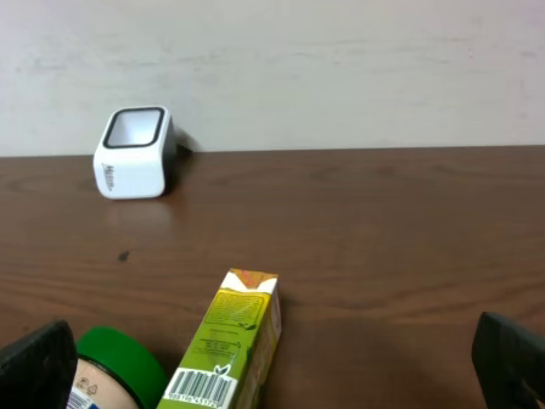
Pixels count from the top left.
1. The point at 262,79 closer than 30 cm to the lens?
1) Yes
2) No
2
2. Tell me which of the point at 517,272 and the point at 308,20 is more distant from the lens.
1) the point at 517,272
2) the point at 308,20
2
3. Camera-to-point at 453,252 range?
1) 23.5 cm
2) 38.0 cm
2
4. What distance separates the point at 62,55 from the camera?
1) 57.0 cm
2) 32.9 cm
3) 19.0 cm
1
5. Compute the depth of the point at 447,26 in camera coordinates.
1) 105.0 cm
2) 216.1 cm
3) 51.1 cm
3
6. What is the direct line distance between the point at 153,111 and the point at 62,55?
1) 17.5 cm
2) 10.0 cm
1
7. If I'm looking through this camera, how far away is the point at 153,111?
1) 17.2 cm
2) 30.3 cm
3) 94.4 cm
4) 53.5 cm
4
